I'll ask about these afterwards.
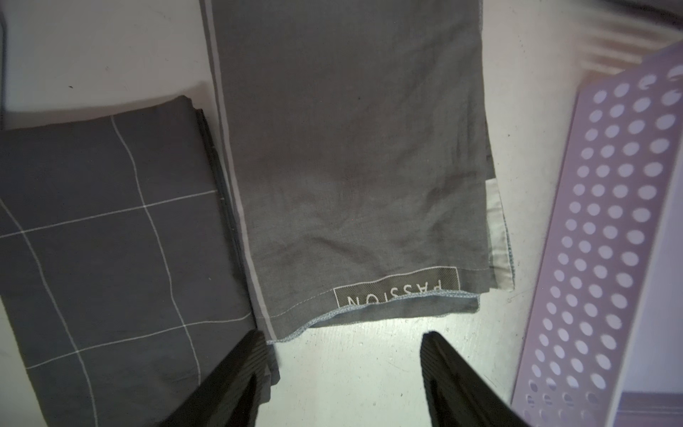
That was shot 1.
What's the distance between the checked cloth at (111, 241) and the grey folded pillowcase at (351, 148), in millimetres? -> 200mm.
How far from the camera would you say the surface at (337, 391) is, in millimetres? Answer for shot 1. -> 233mm.
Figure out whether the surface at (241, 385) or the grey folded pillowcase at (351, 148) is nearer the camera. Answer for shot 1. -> The surface at (241, 385).
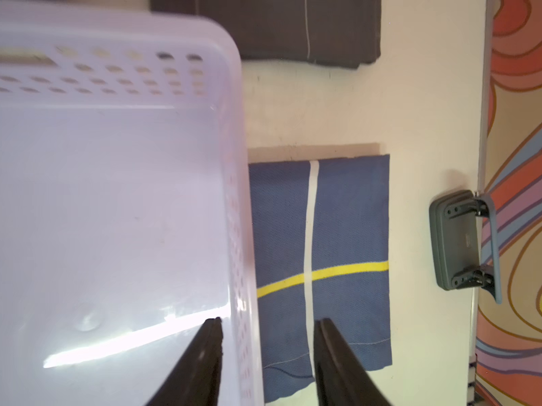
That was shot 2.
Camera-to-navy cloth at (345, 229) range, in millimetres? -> 214mm.
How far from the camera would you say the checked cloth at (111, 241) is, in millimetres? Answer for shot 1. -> 186mm.
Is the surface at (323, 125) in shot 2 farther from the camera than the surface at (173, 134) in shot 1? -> Yes.
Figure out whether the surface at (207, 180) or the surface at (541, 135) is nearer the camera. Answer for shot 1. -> The surface at (207, 180).
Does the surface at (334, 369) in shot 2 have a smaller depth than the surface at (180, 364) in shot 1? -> Yes.
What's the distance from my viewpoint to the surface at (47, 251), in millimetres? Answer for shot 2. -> 169mm.
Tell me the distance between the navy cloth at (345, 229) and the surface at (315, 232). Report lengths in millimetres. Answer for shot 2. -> 30mm.
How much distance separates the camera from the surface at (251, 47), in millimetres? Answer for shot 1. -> 175mm.
